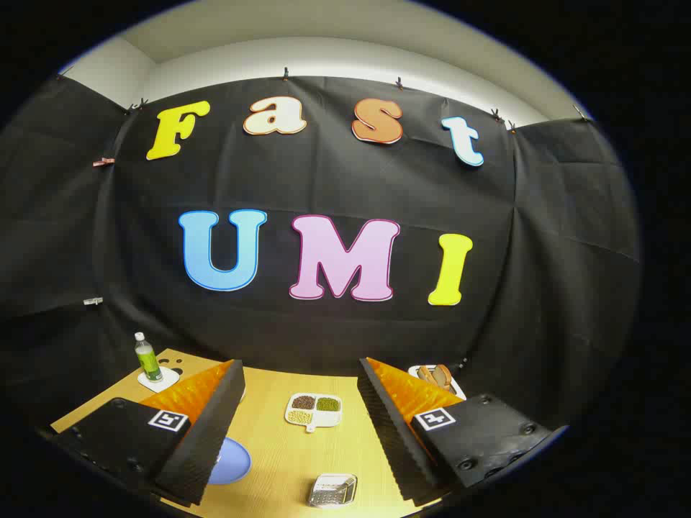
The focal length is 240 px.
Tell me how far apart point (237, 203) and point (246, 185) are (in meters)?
0.075

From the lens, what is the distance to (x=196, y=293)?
0.724 meters

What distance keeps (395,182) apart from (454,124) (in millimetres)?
443

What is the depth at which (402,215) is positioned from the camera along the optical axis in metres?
0.779

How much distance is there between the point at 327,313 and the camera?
0.801 metres

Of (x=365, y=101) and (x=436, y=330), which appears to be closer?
(x=365, y=101)

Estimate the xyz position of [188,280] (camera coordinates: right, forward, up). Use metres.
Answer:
(-0.558, 0.712, -0.085)

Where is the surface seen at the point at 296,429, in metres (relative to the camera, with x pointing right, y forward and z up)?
(-0.102, 0.455, -0.516)

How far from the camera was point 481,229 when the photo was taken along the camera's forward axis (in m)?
0.832

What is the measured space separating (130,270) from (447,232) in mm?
1259

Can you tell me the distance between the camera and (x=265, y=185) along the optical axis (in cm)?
70.0

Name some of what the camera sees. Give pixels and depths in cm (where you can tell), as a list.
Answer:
- blue plate [231,461]
- wooden table [278,461]
- small wire cutlery holder [332,490]
- white divided dish [314,410]: 54.1 cm
- white tray [455,387]: 44.5 cm
- green bottle [148,357]: 47.5 cm

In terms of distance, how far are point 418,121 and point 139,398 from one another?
1466 mm

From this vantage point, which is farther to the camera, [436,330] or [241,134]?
[436,330]

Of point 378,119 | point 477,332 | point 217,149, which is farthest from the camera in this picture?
point 477,332

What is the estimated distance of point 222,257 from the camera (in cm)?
71.7

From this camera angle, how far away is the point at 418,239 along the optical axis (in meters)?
0.801

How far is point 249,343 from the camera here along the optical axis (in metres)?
0.783
